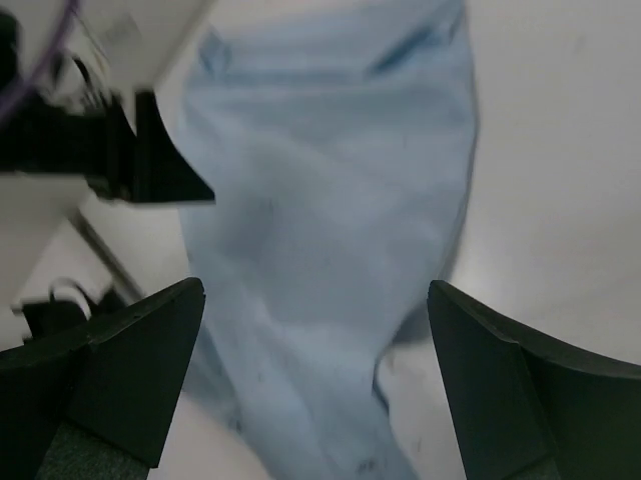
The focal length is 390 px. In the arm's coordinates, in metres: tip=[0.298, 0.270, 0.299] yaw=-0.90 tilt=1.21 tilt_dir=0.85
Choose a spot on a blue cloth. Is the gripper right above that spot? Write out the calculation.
Blue cloth: pixel (328, 124)
Spot straight below the gripper: (446, 329)
Error right in the image ~ -0.121 m
Error up in the image ~ 0.252 m
Image right, in the arm's axes = (cos(yaw), sin(yaw)) = (cos(-0.90), sin(-0.90)) = (0.622, -0.783)
Image up, in the arm's axes = (-sin(yaw), cos(yaw)) = (0.783, 0.622)
Move = error right * image right + error up * image up = -0.121 * (0.622, -0.783) + 0.252 * (0.783, 0.622) = (0.122, 0.251) m
New position = tip + move = (0.298, 0.270) + (0.122, 0.251) = (0.420, 0.521) m
Distance to move = sqrt(0.122**2 + 0.251**2) = 0.279 m
Lined up (within 0.02 m)? 0.279 >= 0.02, so no
